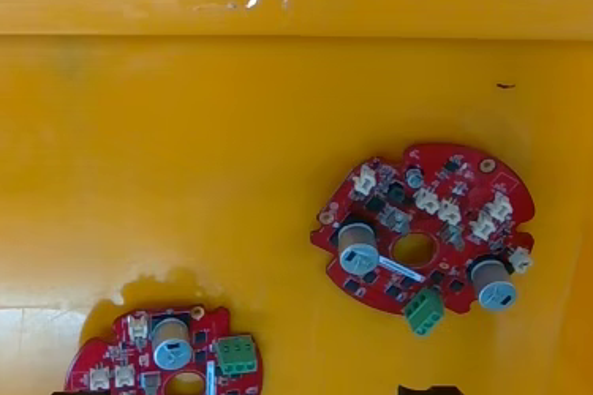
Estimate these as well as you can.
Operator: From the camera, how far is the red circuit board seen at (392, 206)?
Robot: 260 mm
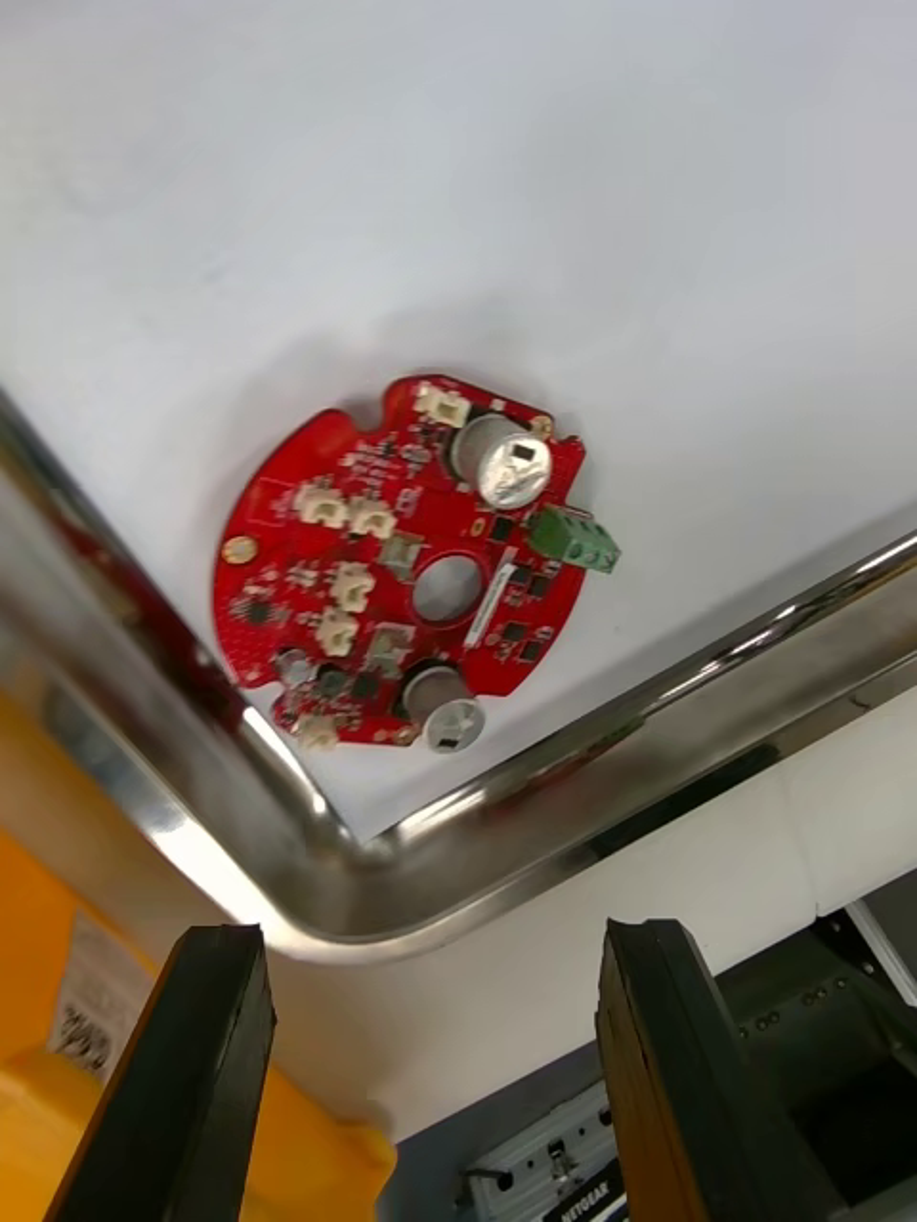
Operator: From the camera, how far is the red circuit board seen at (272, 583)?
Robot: 158 mm
